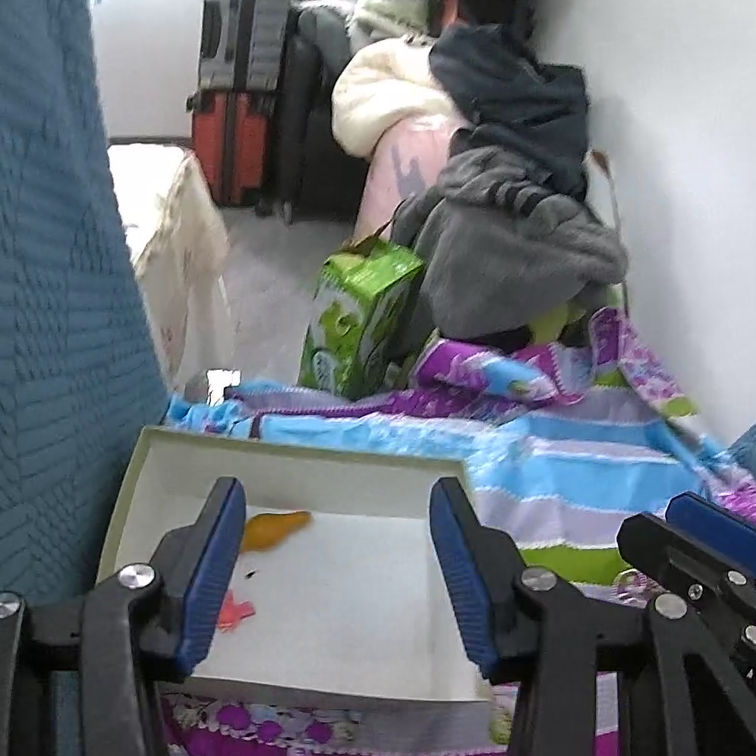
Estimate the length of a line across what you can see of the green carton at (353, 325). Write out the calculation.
Physical size ≈ 30.8 cm
Edge pixels: (331, 392), (382, 239)
Apparent size = √((382 − 331)² + (392 − 239)²) = 161 px
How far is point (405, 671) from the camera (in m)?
0.310
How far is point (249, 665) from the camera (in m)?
0.300
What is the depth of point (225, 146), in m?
1.356
